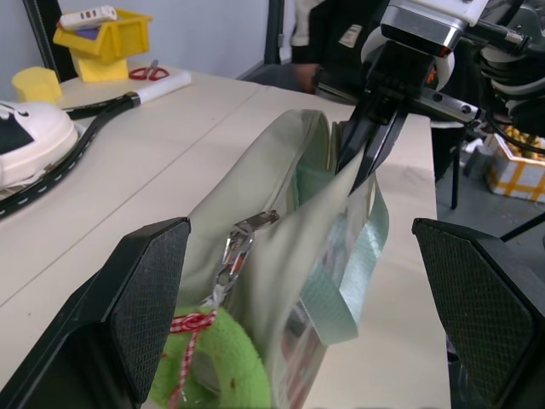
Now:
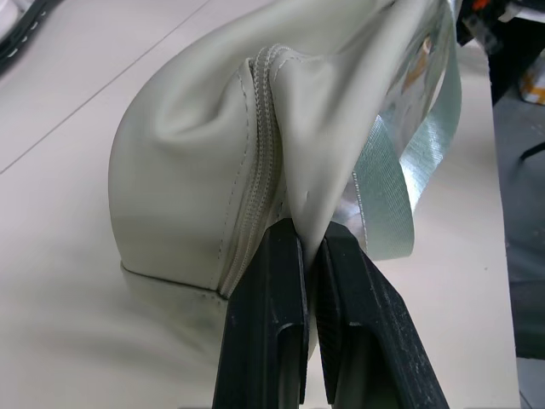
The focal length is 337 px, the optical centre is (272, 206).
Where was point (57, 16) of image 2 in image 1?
[102, 135]
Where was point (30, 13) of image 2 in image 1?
[85, 135]
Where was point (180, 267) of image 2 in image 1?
hidden
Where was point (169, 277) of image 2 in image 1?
hidden
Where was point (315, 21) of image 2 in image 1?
[288, 179]
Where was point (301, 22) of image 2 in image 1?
[281, 179]
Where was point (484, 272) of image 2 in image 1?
[425, 335]
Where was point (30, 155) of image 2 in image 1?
[82, 243]
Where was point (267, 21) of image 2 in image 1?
[263, 179]
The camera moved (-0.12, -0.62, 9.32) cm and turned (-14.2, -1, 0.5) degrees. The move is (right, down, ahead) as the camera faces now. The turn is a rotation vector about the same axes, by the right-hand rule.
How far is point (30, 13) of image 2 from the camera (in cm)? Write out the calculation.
In image 1: (85, 135)
Lens distortion: small
Without the rotation = (85, 135) rotated by (14.2, 1, -0.5) degrees = (76, 44)
Parallax in x = 76 - 30 = 46 px
Pixels from centre = 76 - 272 = -196 px
Depth = (focal length · move right - pixels from centre · move ahead) / parallax = (337 · (-0.12) - (-196) · 9.32) / 46 = (-40.44 - (-1826.72)) / 46 = 1786.28 / 46 = 38.8 cm
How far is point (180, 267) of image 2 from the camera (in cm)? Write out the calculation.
In image 1: hidden, so can't triangulate
Depth ≈ 11.4 cm
